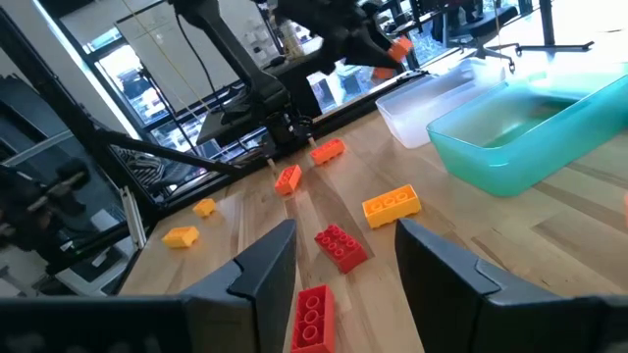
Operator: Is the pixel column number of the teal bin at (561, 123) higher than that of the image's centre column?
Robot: yes
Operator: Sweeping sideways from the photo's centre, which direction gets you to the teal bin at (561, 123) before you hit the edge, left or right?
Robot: right
